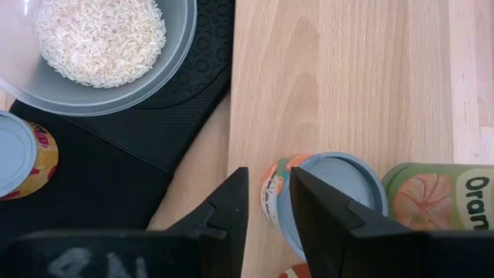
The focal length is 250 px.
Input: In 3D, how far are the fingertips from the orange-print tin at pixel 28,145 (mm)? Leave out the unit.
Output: 178
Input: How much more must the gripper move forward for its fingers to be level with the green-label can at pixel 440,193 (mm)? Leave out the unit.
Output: 37
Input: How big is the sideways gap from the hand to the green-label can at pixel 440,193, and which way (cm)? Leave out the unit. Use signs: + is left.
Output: -11.0
